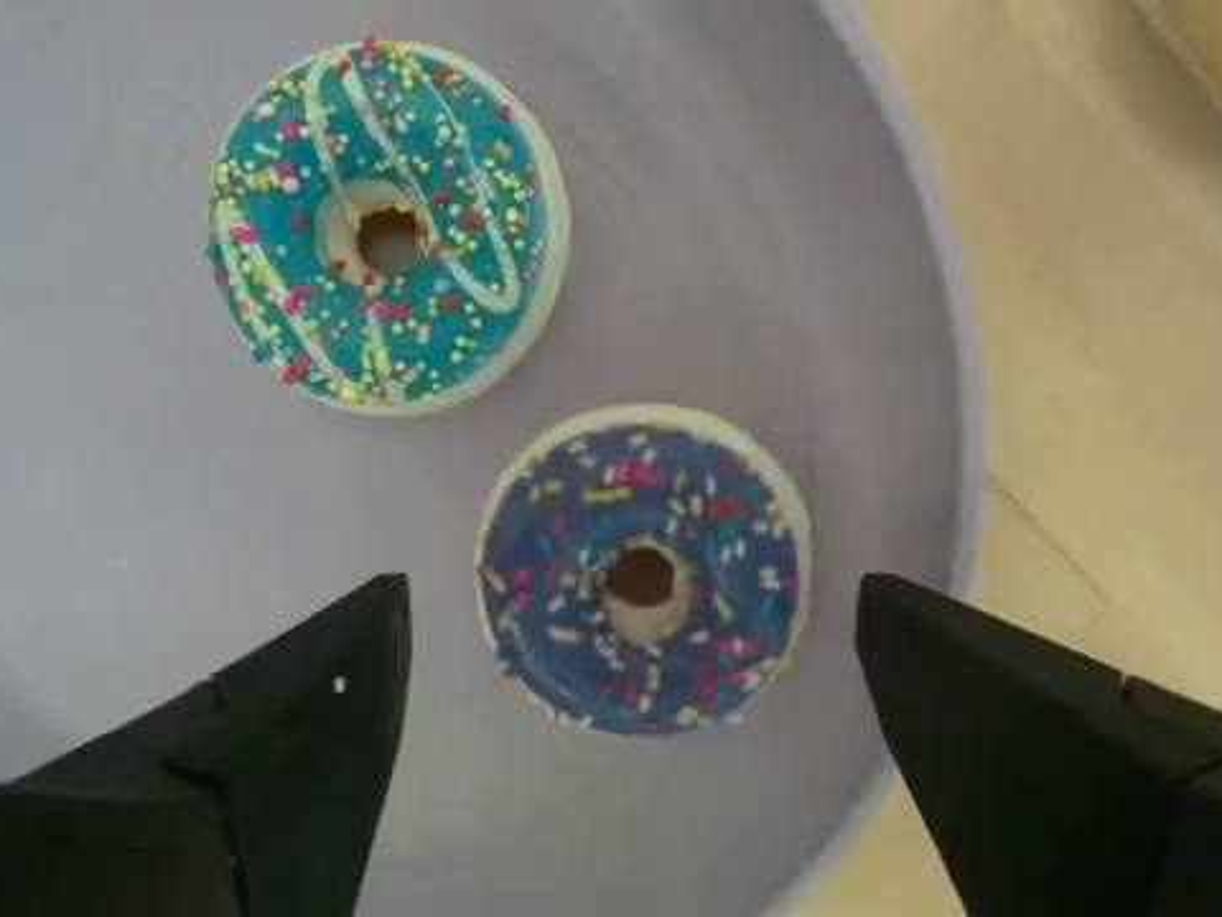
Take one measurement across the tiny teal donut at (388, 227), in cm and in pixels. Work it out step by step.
Physical span ≈ 4.6 cm
Edge pixels: (209, 215), (565, 239)
Span in the image = √((565 − 209)² + (239 − 215)²) = 357 px
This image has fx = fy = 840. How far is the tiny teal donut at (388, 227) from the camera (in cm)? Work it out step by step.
Depth = focal length × physical span / span in the image = 840 × 4.6 / 357 = 10.8 cm
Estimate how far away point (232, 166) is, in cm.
10.5
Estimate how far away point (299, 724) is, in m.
0.071
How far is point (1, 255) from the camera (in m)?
0.126
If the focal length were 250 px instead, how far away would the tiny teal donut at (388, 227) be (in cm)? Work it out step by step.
Depth = focal length × physical span / span in the image = 250 × 4.6 / 357 = 3.2 cm
